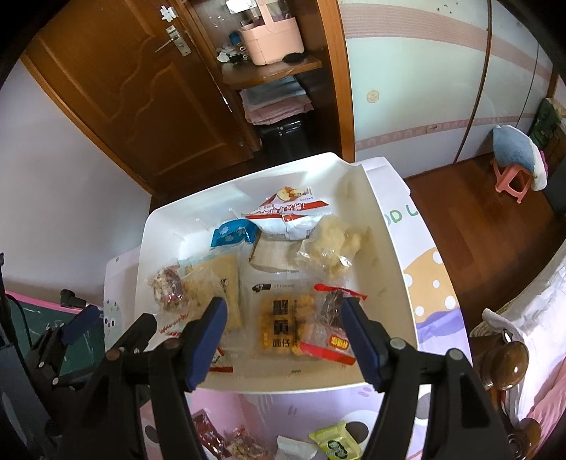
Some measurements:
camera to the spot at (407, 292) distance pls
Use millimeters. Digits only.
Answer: 157
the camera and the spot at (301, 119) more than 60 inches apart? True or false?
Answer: false
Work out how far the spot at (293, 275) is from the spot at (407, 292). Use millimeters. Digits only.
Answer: 137
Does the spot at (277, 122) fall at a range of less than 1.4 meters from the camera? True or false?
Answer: true
